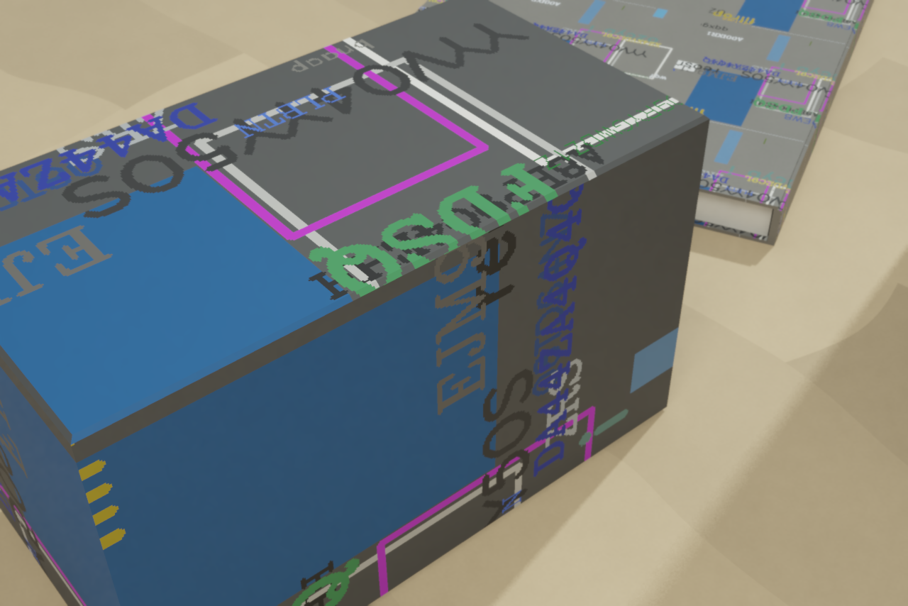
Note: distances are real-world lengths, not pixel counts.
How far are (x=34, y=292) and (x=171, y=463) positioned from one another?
35 mm

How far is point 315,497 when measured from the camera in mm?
204

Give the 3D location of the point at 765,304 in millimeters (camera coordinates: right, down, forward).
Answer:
(77, 0, 301)

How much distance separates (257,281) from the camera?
0.19 meters

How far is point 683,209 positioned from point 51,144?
208 millimetres

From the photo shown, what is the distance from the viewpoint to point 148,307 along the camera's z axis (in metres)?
0.18

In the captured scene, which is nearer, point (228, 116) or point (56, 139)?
point (228, 116)

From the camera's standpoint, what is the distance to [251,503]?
19.4 centimetres

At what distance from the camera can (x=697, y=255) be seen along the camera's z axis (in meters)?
0.32

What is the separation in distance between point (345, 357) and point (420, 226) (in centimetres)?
2.5

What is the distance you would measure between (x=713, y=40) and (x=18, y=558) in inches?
10.03

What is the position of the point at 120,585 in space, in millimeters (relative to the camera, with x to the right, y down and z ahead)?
(-50, 43, 183)

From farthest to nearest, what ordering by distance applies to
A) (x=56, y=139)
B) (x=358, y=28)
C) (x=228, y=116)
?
(x=358, y=28), (x=56, y=139), (x=228, y=116)

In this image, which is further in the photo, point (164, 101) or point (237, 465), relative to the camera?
point (164, 101)

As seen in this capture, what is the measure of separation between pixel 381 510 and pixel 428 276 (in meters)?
0.05

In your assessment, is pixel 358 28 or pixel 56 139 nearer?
pixel 56 139

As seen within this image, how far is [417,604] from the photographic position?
234 mm

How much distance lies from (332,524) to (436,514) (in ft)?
0.09

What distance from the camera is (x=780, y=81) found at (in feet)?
1.18

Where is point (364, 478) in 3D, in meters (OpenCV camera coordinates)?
(-0.016, 0.031, 0.210)

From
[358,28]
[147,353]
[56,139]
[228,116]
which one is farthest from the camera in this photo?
[358,28]

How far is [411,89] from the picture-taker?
23.2 centimetres

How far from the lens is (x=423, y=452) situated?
0.716 feet
